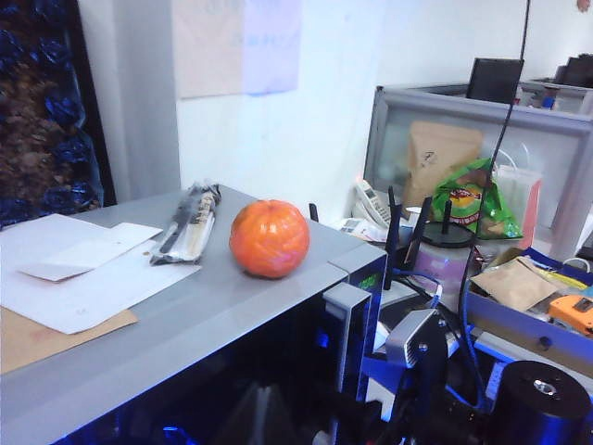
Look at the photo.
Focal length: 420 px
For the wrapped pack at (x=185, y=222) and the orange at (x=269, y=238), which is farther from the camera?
wrapped pack
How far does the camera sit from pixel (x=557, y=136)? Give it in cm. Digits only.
101.1
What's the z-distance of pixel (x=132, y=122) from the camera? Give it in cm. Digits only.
81.3
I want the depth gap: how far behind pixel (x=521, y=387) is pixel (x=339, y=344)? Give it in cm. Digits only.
9.3
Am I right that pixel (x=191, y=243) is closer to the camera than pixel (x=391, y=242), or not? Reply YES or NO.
YES.
